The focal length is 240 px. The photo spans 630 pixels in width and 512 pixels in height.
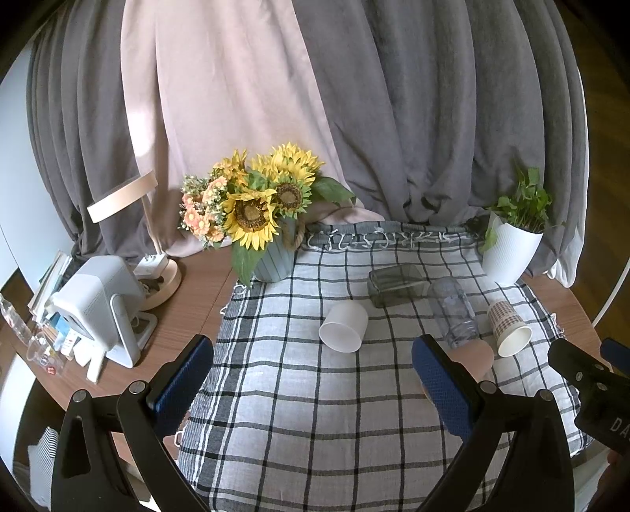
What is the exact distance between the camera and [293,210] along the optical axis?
0.359 meters

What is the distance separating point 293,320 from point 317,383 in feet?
0.446

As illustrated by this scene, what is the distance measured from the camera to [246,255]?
15.17 inches

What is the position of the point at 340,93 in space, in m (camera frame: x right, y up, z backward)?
(0.059, 0.365, -0.409)

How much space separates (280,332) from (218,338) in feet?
0.392

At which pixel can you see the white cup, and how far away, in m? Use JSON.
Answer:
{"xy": [343, 327], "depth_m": 0.341}

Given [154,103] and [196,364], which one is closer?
[196,364]

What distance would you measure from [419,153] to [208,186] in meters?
0.447

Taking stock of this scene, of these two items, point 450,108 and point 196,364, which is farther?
point 450,108

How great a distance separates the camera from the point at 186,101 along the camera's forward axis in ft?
1.265

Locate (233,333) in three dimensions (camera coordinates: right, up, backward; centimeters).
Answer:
(-14.7, -12.2, -42.1)

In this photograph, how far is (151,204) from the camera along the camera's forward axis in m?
0.565

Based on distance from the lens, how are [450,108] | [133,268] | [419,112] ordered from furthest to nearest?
1. [133,268]
2. [419,112]
3. [450,108]

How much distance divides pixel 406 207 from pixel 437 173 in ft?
0.417

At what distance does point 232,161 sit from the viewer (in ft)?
1.254

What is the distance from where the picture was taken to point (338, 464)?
231 mm

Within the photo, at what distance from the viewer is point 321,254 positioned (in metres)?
0.594

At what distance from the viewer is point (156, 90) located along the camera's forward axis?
38.7 centimetres
